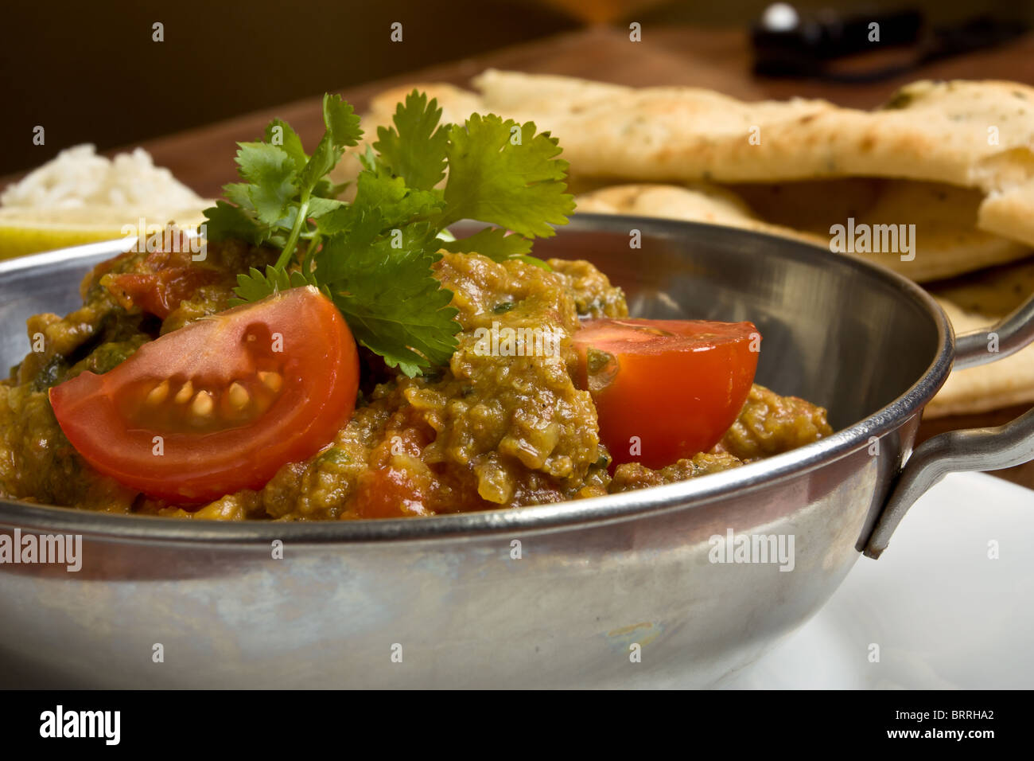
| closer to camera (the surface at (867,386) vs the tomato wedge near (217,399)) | the tomato wedge near (217,399) |
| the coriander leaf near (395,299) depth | 25.0 cm |
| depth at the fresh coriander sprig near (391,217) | 25.9 cm |
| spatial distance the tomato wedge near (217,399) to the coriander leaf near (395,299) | 3.1 cm |
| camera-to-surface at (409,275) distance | 24.9 cm |
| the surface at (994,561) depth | 27.5 cm |
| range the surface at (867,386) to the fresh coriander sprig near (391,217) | 10.4 cm |
